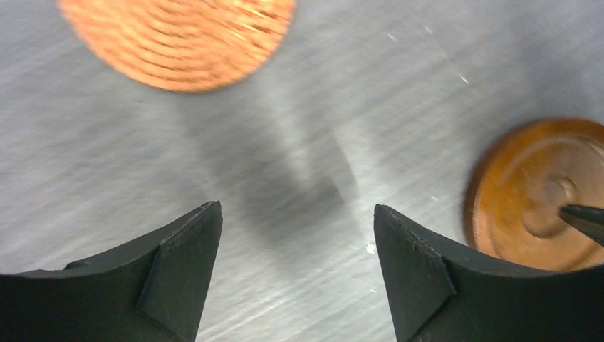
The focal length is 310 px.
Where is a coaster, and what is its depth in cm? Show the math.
Position in the image: (183, 45)
Edge pixels: (87, 45), (278, 45)
Apparent size = 278 - 87 = 191 px
Physical size ≈ 8.8 cm
Distance = focal length · physical size / apparent size = 310 · 8.8 / 191 = 14.3 cm
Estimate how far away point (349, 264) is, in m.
0.182
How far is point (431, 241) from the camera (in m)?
0.095
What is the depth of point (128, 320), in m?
0.071
